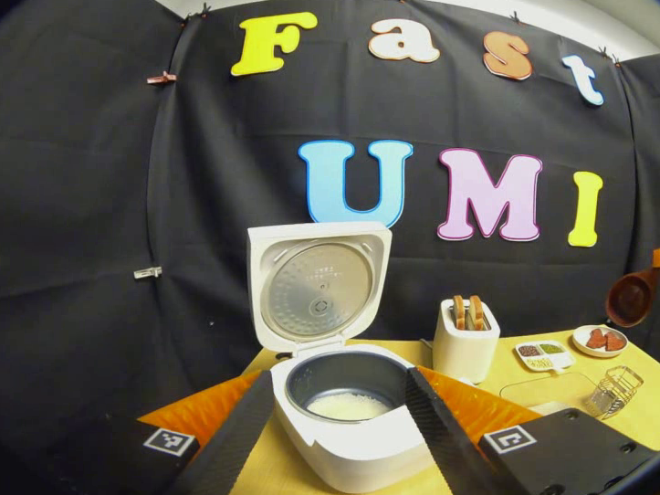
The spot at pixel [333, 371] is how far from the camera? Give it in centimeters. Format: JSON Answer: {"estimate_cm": 49.4}
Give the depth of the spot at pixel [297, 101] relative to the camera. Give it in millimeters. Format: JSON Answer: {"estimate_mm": 788}
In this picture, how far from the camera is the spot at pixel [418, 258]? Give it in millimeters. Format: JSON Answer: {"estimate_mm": 834}
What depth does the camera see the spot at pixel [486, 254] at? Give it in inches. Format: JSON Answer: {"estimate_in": 31.6}
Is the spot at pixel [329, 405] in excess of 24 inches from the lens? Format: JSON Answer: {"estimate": false}
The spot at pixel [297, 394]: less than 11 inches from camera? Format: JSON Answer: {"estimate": false}
